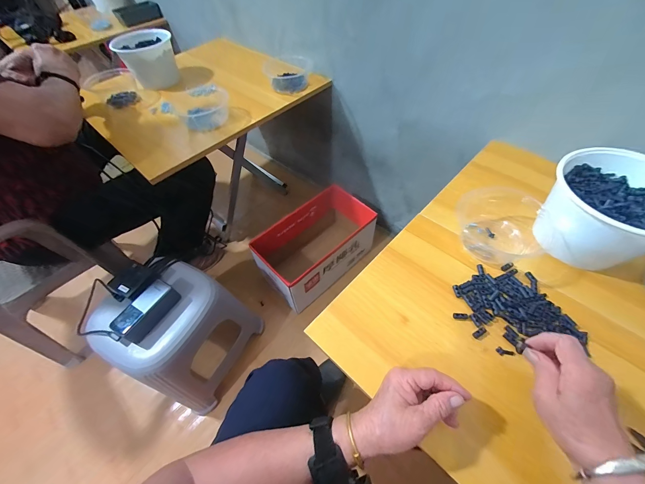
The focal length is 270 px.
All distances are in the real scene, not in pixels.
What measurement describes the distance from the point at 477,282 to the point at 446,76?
0.466 metres

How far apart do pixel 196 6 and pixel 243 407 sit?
1547 millimetres

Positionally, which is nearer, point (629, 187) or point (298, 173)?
point (629, 187)

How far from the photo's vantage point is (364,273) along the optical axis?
0.424 metres

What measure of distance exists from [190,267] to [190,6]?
123.6 cm

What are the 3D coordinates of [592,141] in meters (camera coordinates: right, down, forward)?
(0.492, -0.182, 0.499)

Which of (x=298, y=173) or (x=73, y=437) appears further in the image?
(x=298, y=173)

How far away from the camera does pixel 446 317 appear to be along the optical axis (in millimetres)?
381

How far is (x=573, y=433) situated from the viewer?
0.231m

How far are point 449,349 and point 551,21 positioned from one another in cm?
56.2

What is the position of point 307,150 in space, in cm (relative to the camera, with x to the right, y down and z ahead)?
(-6.8, -42.1, 125.5)

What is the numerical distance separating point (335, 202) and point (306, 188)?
0.385 metres

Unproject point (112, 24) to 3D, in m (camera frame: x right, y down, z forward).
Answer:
(-0.972, -1.008, 1.270)

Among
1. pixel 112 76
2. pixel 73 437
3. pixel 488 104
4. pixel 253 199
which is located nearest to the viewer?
pixel 488 104

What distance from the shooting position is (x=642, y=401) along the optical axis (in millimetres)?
314

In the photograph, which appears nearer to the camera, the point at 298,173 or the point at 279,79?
the point at 279,79

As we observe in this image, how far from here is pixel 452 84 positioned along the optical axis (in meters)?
0.599

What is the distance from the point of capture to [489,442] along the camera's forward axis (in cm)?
29.9

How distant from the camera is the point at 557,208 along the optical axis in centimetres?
38.8

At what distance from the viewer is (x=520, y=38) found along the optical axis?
0.487 metres

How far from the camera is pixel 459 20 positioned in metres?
0.525

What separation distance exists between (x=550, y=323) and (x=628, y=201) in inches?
8.29

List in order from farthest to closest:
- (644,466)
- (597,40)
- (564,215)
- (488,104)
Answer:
(488,104)
(597,40)
(564,215)
(644,466)
